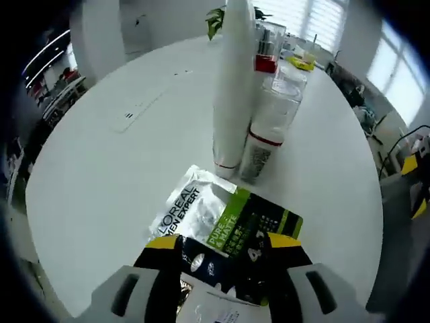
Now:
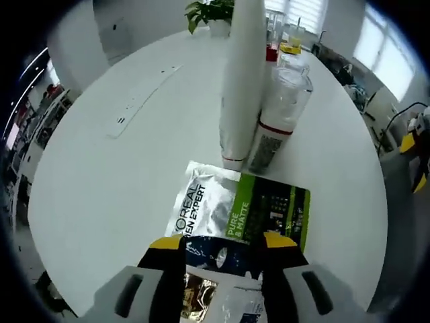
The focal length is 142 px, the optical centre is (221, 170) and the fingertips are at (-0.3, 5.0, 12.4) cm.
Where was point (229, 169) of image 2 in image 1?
[221, 176]
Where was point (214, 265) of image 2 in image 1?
[189, 268]
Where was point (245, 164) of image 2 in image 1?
[236, 173]
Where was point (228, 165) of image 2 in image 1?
[220, 171]
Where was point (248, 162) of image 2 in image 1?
[240, 171]
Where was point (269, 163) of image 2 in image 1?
[258, 173]
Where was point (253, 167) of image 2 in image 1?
[244, 176]
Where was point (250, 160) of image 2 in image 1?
[241, 169]
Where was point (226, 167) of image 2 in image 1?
[218, 173]
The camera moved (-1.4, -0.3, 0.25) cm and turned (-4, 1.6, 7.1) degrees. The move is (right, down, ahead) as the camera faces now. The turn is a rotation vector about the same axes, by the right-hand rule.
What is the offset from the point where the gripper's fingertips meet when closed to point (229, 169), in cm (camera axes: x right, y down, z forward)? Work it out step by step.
In image 1: (221, 176)
Lens distortion: small
Corrected for the turn = (221, 176) rotated by (4, -1.6, -7.1) degrees = (217, 166)
Disparity in x = 217 - 229 = -12 px
Pixels from centre = 217 - 221 = -4 px
Depth = (focal length * move right - pixels from centre * move ahead) / disparity = (142 * (-1.4) - (-4) * 0.25) / (-12) = (-198.8 - (-1)) / (-12) = -197.8 / (-12) = 16.5 cm
Right of the camera = (x - centre x) * depth / focal length = (229 - 221) * 16.5 / 142 = 0.9 cm
Down from the camera = (y - centre y) * depth / focal length = (169 - 170) * 16.5 / 142 = -0.1 cm
From the fingertips = (right, down, depth) - fingertips = (0.9, -0.1, 16.5) - (-0.3, 5.0, 12.4) = (1.2, -5.1, 4.1) cm
Between the fingers? no
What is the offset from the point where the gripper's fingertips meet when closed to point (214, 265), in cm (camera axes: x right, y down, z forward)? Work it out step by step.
In image 1: (189, 268)
Lens distortion: too large to triangulate
Depth: about 12.0 cm
Right of the camera: about -0.7 cm
Down from the camera: about 9.5 cm
From the fingertips = (right, down, depth) - fingertips = (-0.7, 9.5, 12.0) - (-0.3, 5.0, 12.4) = (-0.4, 4.5, -0.4) cm
Between the fingers? no
